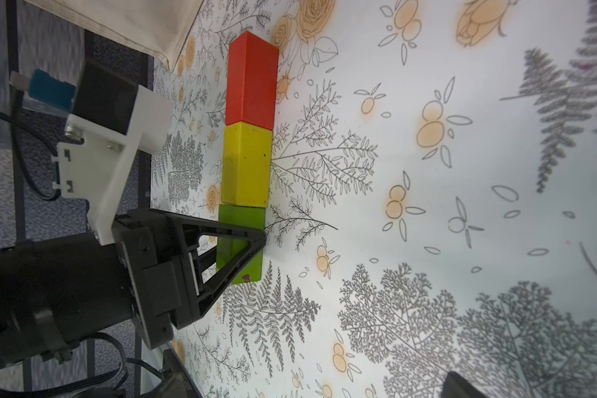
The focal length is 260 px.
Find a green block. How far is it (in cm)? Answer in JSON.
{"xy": [233, 214], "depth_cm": 21.1}
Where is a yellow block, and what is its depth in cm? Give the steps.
Location: (247, 149)
Edges: (222, 162), (270, 165)
Apparent span = sqrt((270 - 222)^2 + (165 - 162)^2) = 48 px
Actual span ≈ 3.8 cm
Distance from the camera = focal length * actual span / apparent span = 260 * 3.8 / 48 = 20.6 cm
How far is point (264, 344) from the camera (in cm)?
23.4
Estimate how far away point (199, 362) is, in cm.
34.8
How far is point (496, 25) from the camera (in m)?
0.105
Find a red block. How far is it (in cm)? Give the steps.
Location: (252, 57)
Edges: (227, 78), (276, 82)
Apparent span = sqrt((276 - 227)^2 + (82 - 78)^2) = 49 px
Actual span ≈ 3.9 cm
Distance from the camera = focal length * actual span / apparent span = 260 * 3.9 / 49 = 20.7 cm
